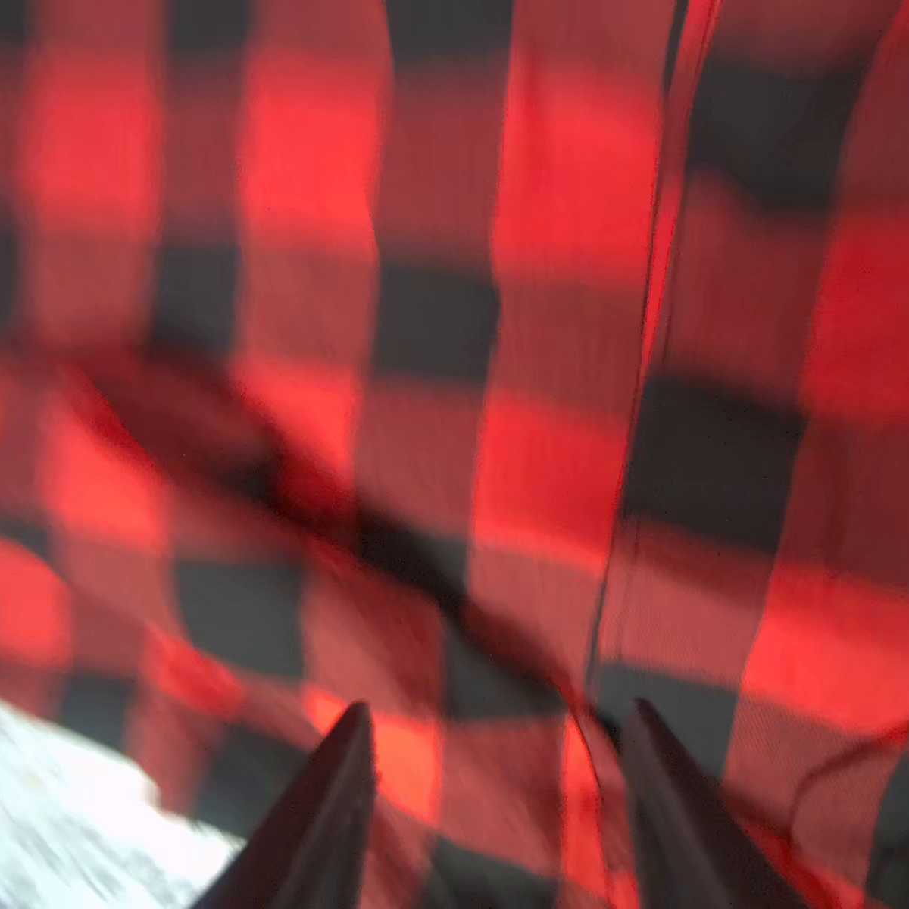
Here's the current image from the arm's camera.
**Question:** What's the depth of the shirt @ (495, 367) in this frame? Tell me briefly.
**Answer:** Maybe 14.5 centimeters.

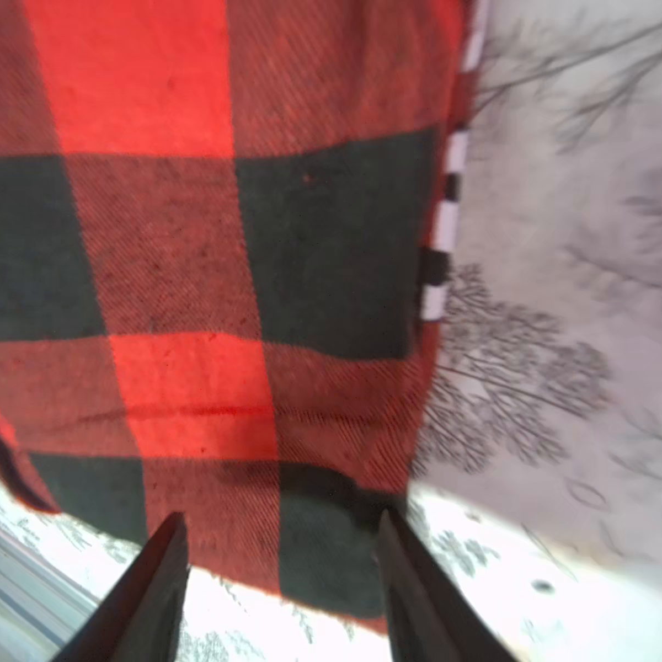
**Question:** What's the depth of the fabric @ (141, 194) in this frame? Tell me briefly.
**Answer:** Maybe 8.5 centimeters.

